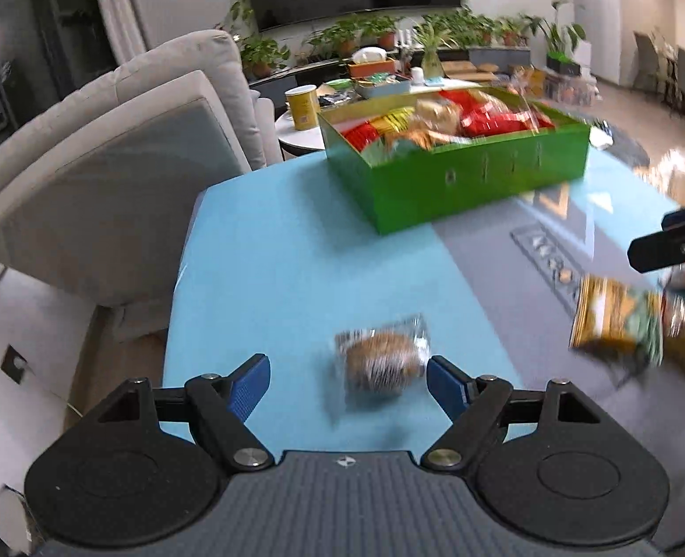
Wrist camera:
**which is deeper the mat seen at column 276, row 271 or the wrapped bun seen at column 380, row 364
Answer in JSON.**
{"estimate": "mat"}

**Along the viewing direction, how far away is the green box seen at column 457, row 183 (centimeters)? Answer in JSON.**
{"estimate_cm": 27.1}

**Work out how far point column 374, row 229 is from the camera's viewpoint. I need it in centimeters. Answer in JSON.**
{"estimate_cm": 29.8}

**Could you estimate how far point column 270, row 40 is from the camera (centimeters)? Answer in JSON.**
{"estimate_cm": 175.5}

